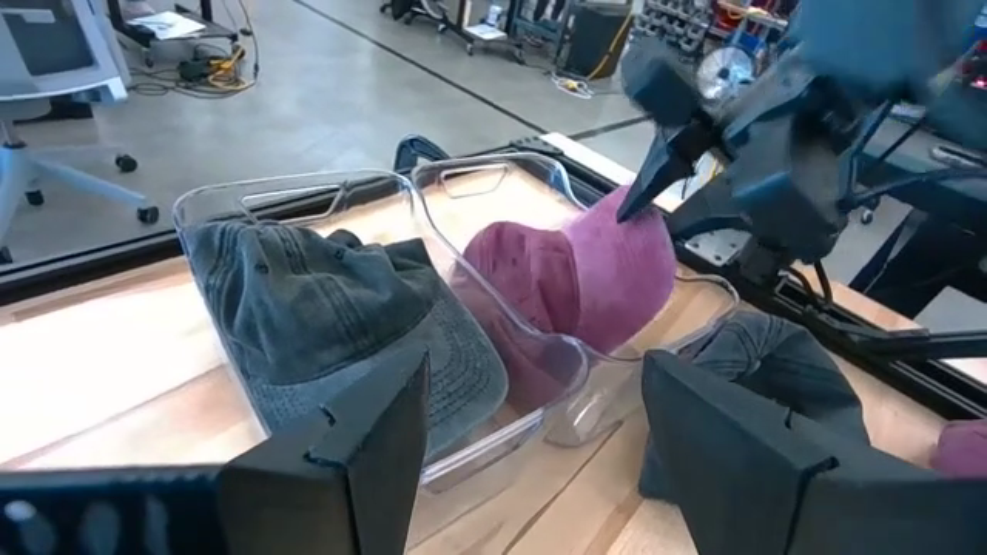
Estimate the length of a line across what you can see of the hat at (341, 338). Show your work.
Real size ≈ 17.5 cm
Edges: (215, 323), (496, 357)
Size in the image = √((496 - 215)² + (357 - 323)²) = 283 px
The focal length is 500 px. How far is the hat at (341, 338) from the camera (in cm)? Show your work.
Distance from the camera = focal length · real size / size in the image = 500 · 17.5 / 283 = 30.9 cm
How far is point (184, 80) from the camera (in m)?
2.674
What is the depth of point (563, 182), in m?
0.685
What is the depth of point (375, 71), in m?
3.424
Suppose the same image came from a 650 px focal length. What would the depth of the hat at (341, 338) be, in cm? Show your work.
Distance from the camera = focal length · real size / size in the image = 650 · 17.5 / 283 = 40.2 cm
